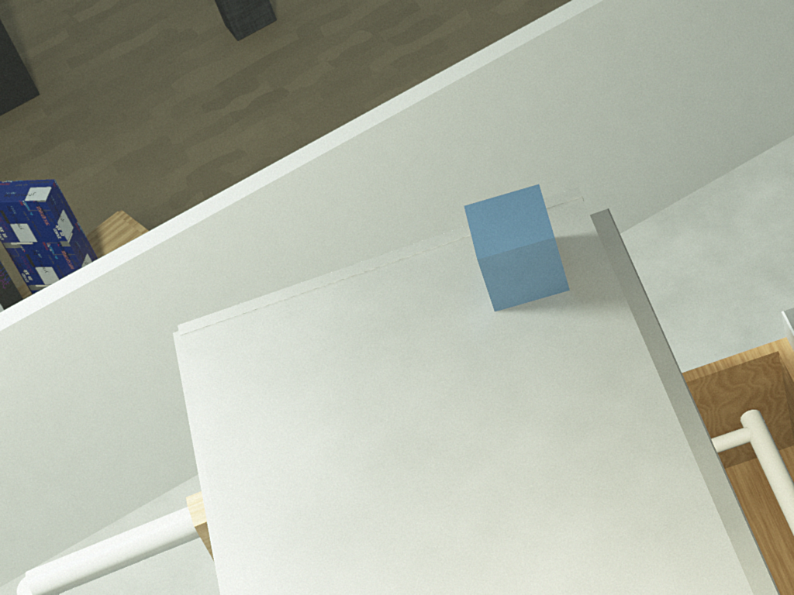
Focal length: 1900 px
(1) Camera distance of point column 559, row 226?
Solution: 39.6 inches
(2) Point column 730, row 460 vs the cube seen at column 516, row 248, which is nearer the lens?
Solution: The cube seen at column 516, row 248
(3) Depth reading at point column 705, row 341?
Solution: 69.6 inches
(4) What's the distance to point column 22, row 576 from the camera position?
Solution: 70.5 inches
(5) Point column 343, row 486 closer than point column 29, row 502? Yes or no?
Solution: Yes
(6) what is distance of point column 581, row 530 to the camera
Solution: 34.3 inches
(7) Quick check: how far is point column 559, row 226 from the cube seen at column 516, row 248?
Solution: 2.6 inches
